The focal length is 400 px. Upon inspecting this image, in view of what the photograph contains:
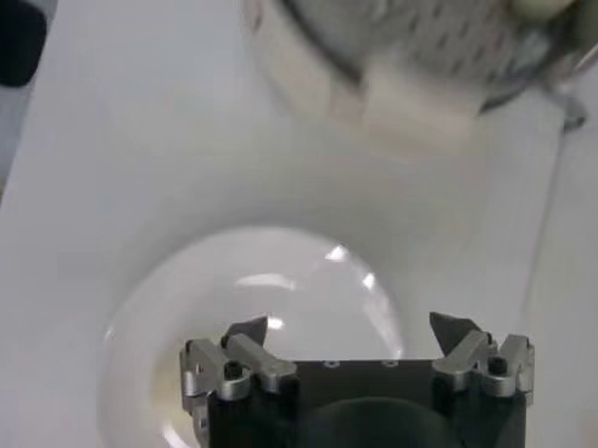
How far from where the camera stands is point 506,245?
19.18 inches

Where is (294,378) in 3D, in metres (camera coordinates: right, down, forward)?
(-0.002, 0.057, 0.148)

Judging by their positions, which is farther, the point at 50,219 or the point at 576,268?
the point at 576,268

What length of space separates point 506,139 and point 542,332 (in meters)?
0.26

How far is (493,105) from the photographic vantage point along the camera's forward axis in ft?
1.01

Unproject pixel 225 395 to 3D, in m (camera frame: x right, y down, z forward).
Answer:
(-0.025, 0.060, 0.141)

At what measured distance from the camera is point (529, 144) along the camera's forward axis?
493 millimetres

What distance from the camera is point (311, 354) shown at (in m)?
0.43

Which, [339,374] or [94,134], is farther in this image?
[94,134]

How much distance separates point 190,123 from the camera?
0.41m

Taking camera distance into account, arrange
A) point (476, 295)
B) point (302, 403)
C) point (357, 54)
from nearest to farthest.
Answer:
point (302, 403), point (357, 54), point (476, 295)

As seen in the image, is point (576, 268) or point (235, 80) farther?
point (576, 268)

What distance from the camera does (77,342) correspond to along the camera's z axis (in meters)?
0.39

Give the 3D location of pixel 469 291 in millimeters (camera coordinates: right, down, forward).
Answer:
(211, 83, 477)

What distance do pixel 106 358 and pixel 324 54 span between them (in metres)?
0.33

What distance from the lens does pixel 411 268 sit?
460 mm

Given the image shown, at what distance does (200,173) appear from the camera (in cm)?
41.2

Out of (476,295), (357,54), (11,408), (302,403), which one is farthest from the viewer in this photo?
(476,295)

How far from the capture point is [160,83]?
1.327 feet

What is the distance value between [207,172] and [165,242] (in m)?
0.08

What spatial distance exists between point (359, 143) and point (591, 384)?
1.534 feet

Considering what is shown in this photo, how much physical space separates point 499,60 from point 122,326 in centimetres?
41.1

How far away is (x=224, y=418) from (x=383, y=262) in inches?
13.45
